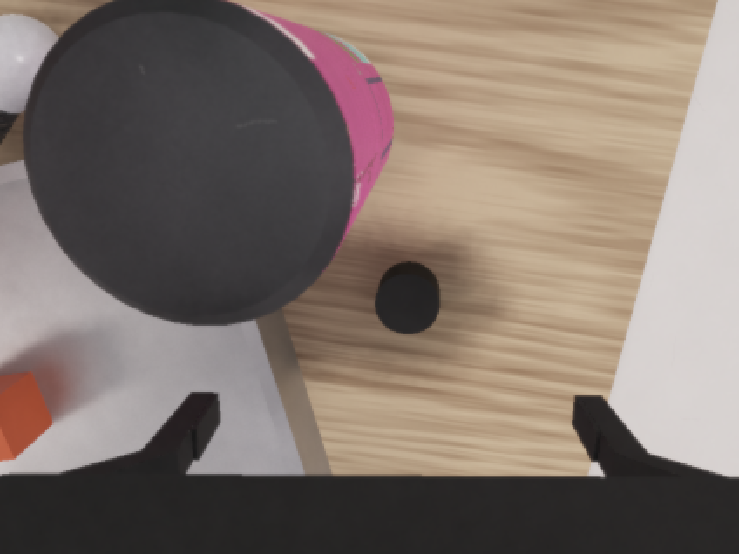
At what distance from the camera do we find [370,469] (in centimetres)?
28.2

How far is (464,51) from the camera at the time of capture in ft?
0.72

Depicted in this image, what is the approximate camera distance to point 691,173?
22.5 centimetres

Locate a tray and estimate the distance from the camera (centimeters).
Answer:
[44,319], 27.0 centimeters

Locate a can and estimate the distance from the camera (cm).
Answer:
(203, 152), 11.7 cm

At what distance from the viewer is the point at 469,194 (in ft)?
0.78

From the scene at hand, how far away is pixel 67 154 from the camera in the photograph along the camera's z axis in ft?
0.40

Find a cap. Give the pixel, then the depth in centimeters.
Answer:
(408, 298), 23.6 centimeters

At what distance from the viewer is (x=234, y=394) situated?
273mm

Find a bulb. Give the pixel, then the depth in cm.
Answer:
[2,77], 21.5 cm

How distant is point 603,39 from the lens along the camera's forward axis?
21.3cm

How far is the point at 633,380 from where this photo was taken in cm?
25.5
